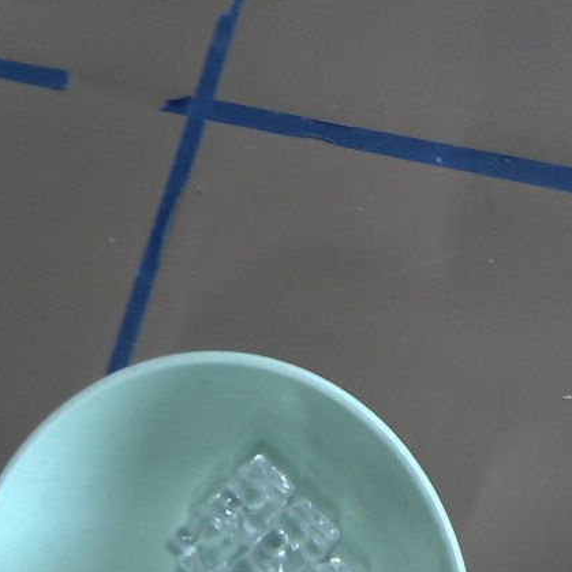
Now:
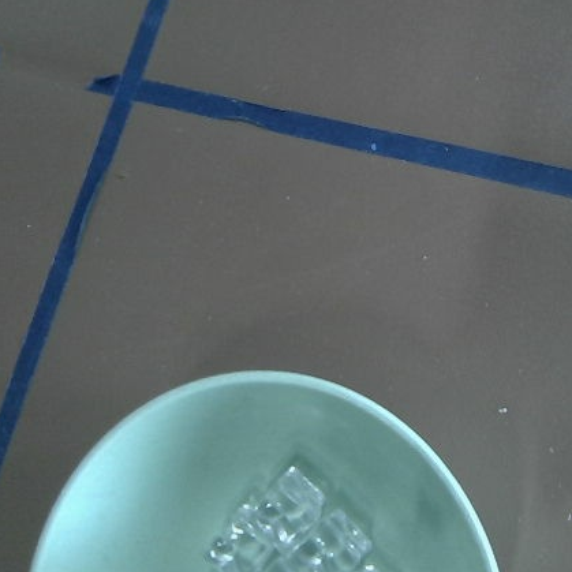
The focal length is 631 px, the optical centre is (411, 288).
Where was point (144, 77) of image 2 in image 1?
[215, 97]
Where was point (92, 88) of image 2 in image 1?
[166, 108]
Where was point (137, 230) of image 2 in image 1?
[216, 241]
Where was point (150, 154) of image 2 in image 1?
[226, 170]
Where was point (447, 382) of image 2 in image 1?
[516, 376]
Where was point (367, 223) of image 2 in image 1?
[435, 231]
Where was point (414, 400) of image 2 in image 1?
[486, 393]
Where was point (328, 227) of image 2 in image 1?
[398, 235]
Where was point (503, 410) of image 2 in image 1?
[569, 400]
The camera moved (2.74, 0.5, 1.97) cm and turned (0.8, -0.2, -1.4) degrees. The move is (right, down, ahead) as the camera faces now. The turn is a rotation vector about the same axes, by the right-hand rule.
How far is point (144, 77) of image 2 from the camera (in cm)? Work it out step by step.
Match in image 1: (215, 97)
Lens distortion: small
Without the rotation = (215, 97) rotated by (-0.8, 0.2, 1.4) degrees = (223, 102)
Parallax in x = 223 - 144 = 79 px
Pixels from centre = 223 - 411 = -188 px
Depth = (focal length * move right - pixels from centre * move ahead) / parallax = (631 * 2.74 - (-188) * 1.97) / 79 = (1728.94 - (-370.36)) / 79 = 2099.3 / 79 = 26.6 cm
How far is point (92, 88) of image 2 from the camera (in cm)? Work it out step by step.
Match in image 1: (166, 108)
Lens distortion: small
Without the rotation = (166, 108) rotated by (-0.8, 0.2, 1.4) degrees = (174, 112)
Parallax in x = 174 - 92 = 82 px
Pixels from centre = 174 - 411 = -237 px
Depth = (focal length * move right - pixels from centre * move ahead) / parallax = (631 * 2.74 - (-237) * 1.97) / 82 = (1728.94 - (-466.89)) / 82 = 2195.83 / 82 = 26.8 cm
